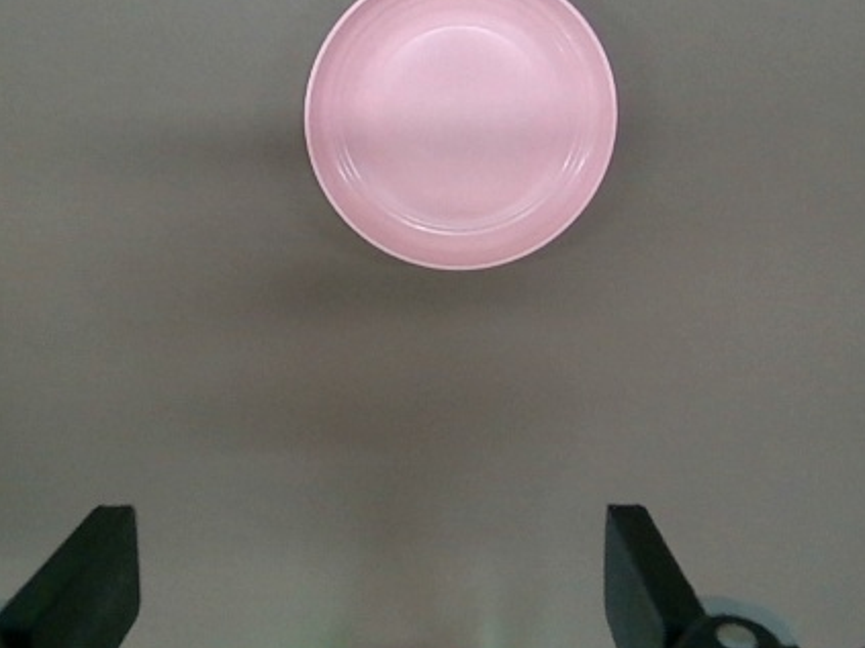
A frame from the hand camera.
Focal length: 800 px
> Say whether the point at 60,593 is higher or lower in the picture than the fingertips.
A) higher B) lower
B)
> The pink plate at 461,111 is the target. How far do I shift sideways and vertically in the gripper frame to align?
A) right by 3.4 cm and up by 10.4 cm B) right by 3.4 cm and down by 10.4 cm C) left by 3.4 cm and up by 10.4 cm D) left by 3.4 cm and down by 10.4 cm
A)
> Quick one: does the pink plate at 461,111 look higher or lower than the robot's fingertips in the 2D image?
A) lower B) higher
B)
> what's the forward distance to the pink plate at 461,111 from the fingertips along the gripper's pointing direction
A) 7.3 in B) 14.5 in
B)
